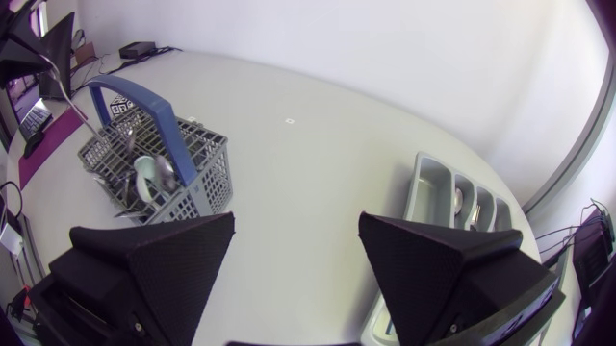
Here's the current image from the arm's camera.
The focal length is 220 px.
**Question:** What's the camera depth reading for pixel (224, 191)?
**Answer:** The camera is 299 mm from pixel (224, 191).

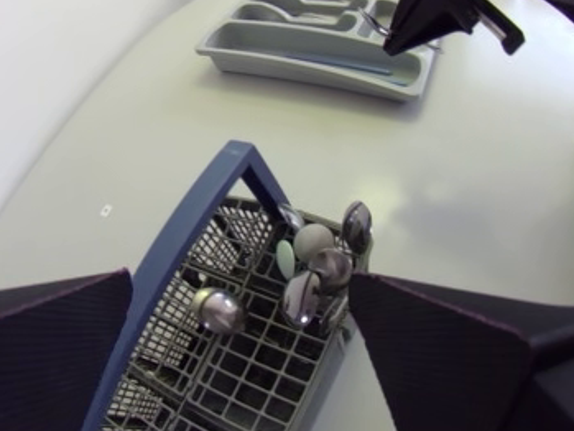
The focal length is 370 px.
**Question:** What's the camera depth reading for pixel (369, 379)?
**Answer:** The camera is 314 mm from pixel (369, 379).

